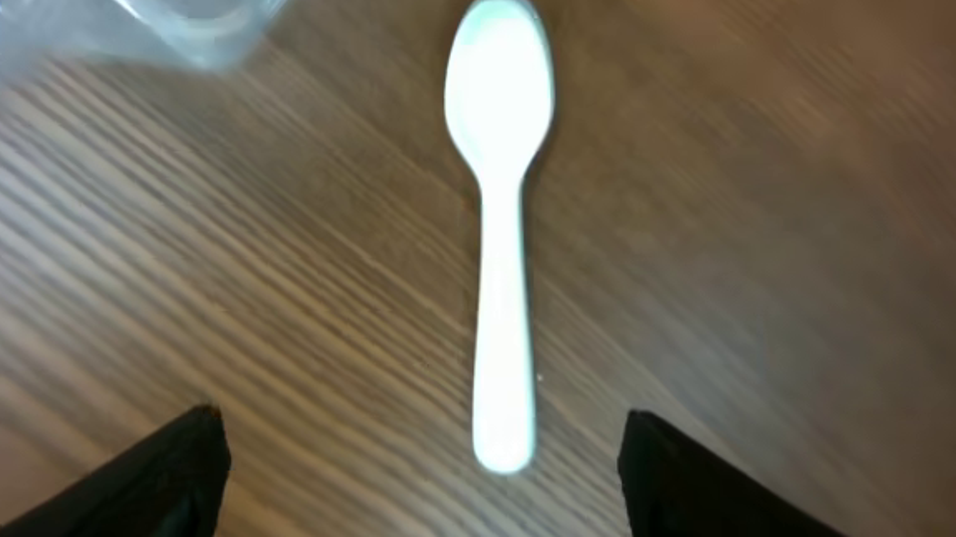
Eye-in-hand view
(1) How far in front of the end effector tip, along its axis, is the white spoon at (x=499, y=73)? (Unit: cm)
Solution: 9.9
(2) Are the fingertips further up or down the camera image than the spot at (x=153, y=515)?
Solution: up
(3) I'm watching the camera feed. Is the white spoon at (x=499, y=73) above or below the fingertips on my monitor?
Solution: above
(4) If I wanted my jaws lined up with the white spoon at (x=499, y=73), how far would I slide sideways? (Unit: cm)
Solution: right by 2.3
